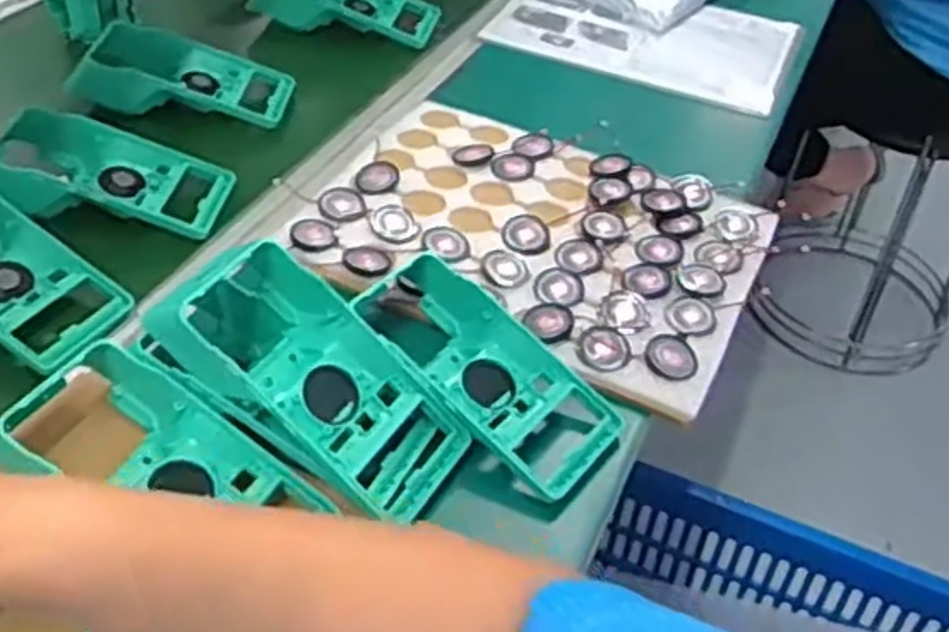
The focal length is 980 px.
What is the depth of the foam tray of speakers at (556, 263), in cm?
72.9
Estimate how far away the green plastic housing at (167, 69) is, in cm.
87.7
